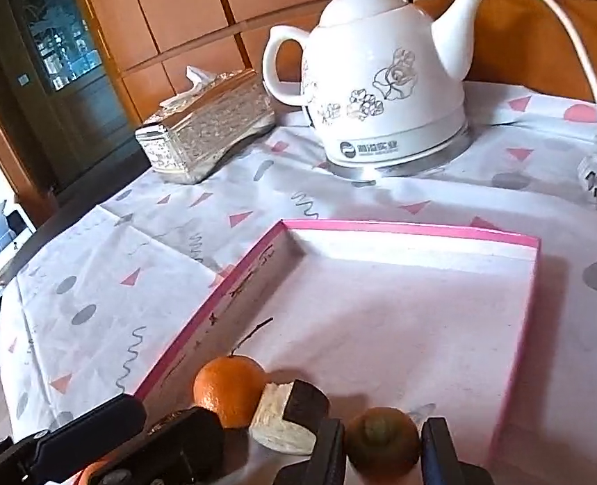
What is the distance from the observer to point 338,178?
0.422 m

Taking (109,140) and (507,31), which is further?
(109,140)

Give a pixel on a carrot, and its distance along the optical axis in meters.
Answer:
(383, 442), 0.099 meters

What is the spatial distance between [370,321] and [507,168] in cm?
19.6

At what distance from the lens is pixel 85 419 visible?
14.8 cm

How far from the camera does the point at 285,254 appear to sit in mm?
324

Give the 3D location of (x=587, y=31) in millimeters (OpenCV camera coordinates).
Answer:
(259, -221, 308)

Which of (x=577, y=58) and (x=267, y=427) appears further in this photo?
(x=577, y=58)

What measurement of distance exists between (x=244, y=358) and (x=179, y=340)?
0.200 feet

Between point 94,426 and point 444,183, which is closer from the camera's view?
point 94,426

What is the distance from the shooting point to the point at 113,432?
155mm

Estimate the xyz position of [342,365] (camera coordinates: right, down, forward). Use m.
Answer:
(0.023, 0.067, 0.225)

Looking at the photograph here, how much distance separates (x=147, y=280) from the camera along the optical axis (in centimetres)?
39.8

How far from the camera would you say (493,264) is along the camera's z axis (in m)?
0.233

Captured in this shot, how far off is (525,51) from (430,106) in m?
0.148

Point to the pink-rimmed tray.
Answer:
[513, 342]

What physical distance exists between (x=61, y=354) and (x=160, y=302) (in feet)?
0.393

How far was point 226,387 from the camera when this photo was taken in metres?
0.196

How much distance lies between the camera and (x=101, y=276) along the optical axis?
45.2 cm
